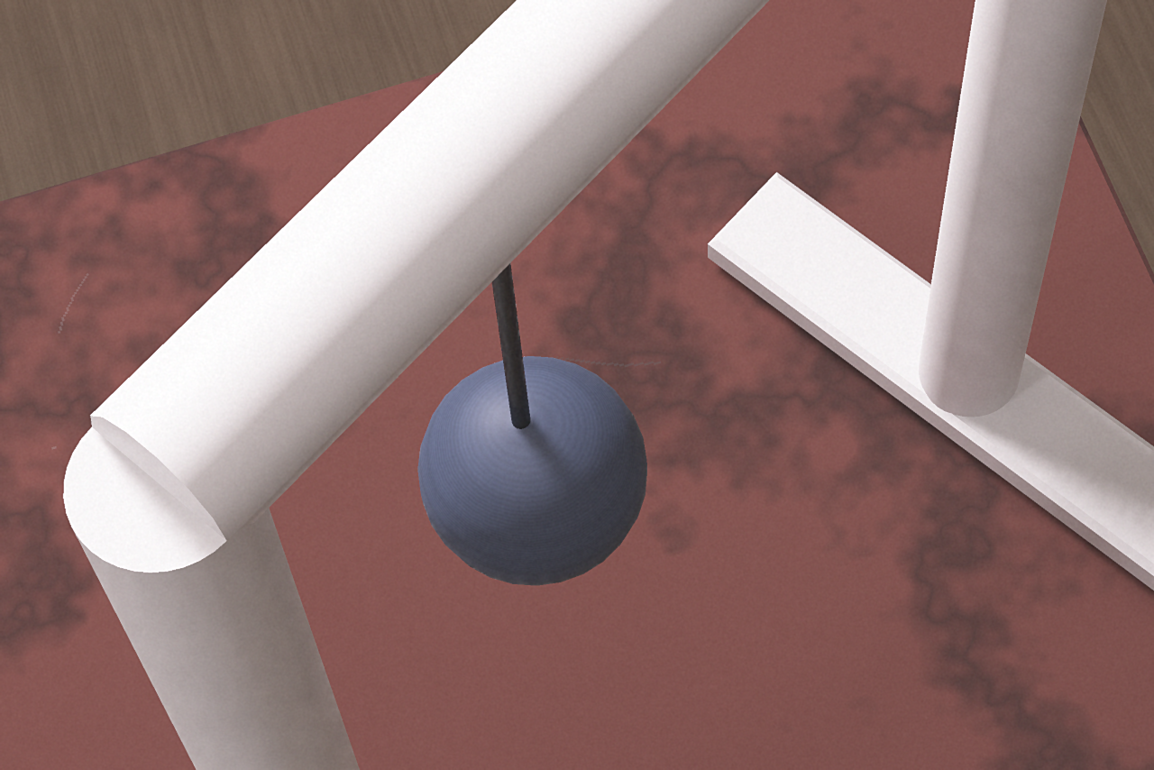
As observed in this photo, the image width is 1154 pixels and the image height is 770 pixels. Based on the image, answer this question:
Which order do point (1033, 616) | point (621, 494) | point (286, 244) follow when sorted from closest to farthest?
point (286, 244) → point (621, 494) → point (1033, 616)

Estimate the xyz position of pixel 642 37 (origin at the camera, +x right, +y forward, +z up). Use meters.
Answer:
(0.010, 0.430, 0.052)

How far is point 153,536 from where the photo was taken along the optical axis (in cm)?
41.0

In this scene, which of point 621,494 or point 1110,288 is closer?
point 621,494

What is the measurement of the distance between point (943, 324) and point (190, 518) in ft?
1.182

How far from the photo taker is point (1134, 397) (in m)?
0.792

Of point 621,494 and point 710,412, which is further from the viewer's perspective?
point 710,412

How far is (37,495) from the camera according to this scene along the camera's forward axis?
0.793 meters

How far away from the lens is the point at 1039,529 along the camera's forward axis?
77.7cm

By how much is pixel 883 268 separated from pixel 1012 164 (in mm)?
145

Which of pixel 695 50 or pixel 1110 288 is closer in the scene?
pixel 695 50

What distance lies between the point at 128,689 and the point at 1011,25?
0.308 m

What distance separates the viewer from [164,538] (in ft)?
1.344

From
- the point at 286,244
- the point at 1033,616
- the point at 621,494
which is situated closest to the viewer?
the point at 286,244

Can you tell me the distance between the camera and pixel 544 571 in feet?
1.730

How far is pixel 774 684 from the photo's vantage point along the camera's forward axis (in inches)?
29.95

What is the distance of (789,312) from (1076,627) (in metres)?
0.117

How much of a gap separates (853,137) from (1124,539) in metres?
0.148

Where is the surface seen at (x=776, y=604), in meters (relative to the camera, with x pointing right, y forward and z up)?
(0.053, 0.770, -0.059)

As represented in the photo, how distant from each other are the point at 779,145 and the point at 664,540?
127 mm

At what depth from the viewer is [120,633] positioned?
774 millimetres

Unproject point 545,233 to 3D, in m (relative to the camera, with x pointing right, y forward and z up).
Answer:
(-0.009, 0.822, 0.043)

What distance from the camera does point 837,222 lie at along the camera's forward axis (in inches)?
31.60
